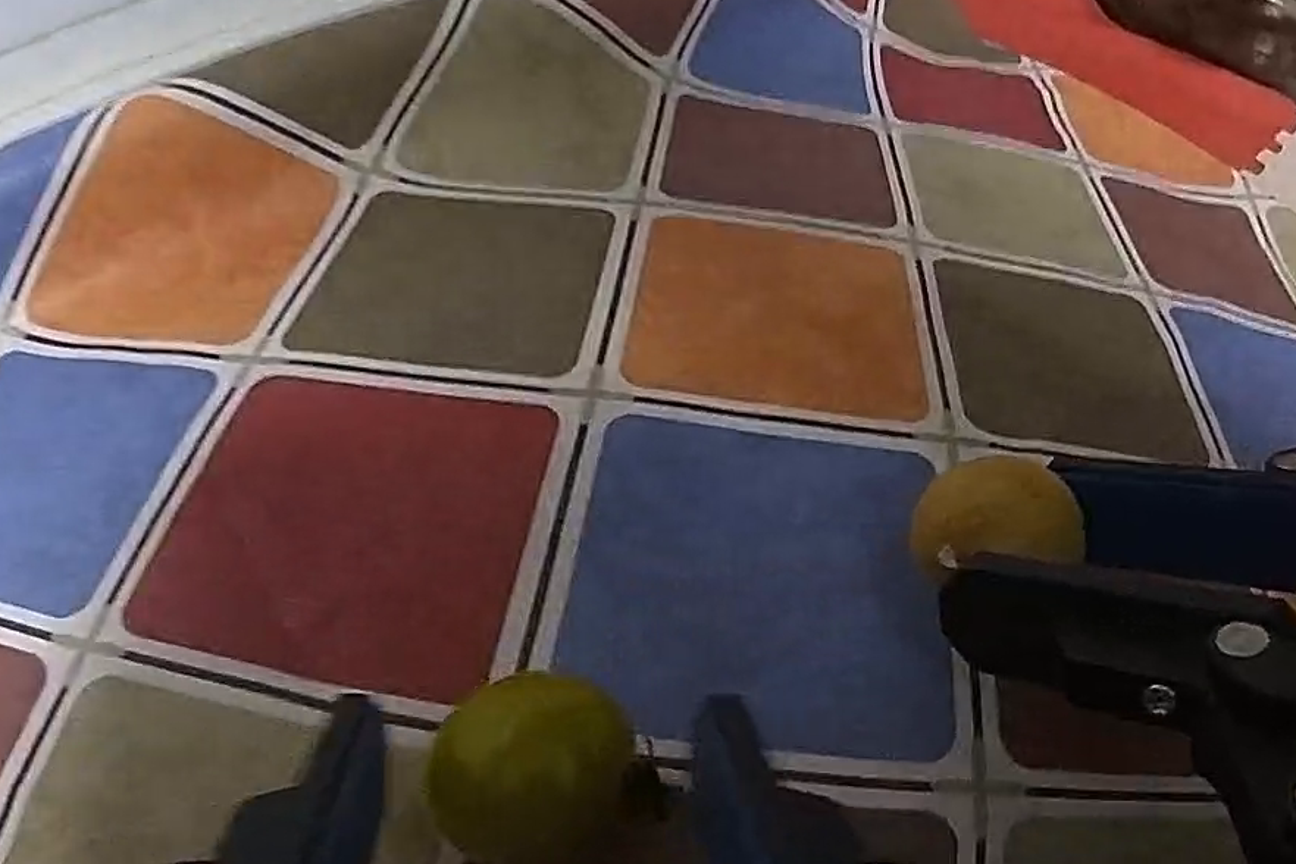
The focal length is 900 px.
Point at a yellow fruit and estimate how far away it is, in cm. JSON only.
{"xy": [1008, 507], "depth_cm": 12.2}
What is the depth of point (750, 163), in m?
0.246
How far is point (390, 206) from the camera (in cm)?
23.1
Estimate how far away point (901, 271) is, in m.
0.212
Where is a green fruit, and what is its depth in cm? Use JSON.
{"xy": [528, 773], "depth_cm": 10.7}
